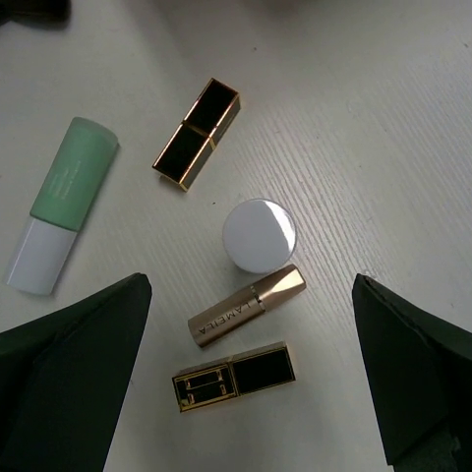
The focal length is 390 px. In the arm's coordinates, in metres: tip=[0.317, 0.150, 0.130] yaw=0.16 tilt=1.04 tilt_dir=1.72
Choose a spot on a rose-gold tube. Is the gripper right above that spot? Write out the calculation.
Rose-gold tube: at (245, 306)
Where the gripper would land: (254, 291)
Gap right in the picture ≈ -0.006 m
Gap up in the picture ≈ -0.009 m
Picture right, in the arm's axes = (cos(yaw), sin(yaw)) = (cos(0.16), sin(0.16)) = (0.987, 0.159)
Picture up, in the arm's axes = (-sin(yaw), cos(yaw)) = (-0.159, 0.987)
Move = gap right × picture right + gap up × picture up = -0.006 × (0.987, 0.159) + (-0.009) × (-0.159, 0.987) = (-0.004, -0.010) m
New position = tip + move = (0.317, 0.150) + (-0.004, -0.010) = (0.313, 0.140) m
Distance to move = √((-0.004)² + (-0.010)²) = 0.011 m
Lined up (within 0.02 m)? 0.011 < 0.02, so yes
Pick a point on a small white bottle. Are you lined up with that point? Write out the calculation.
Small white bottle: at (259, 235)
Where the gripper would land: (254, 291)
Gap right in the picture ≈ 0.003 m
Gap up in the picture ≈ 0.019 m
Picture right, in the arm's axes = (cos(yaw), sin(yaw)) = (cos(0.16), sin(0.16)) = (0.987, 0.159)
Picture up, in the arm's axes = (-sin(yaw), cos(yaw)) = (-0.159, 0.987)
Move = gap right × picture right + gap up × picture up = 0.003 × (0.987, 0.159) + 0.019 × (-0.159, 0.987) = (0.000, 0.019) m
New position = tip + move = (0.317, 0.150) + (0.000, 0.019) = (0.317, 0.169) m
Distance to move = √(0.000² + 0.019²) = 0.019 m
Lined up (within 0.02 m)? 0.019 < 0.02, so yes
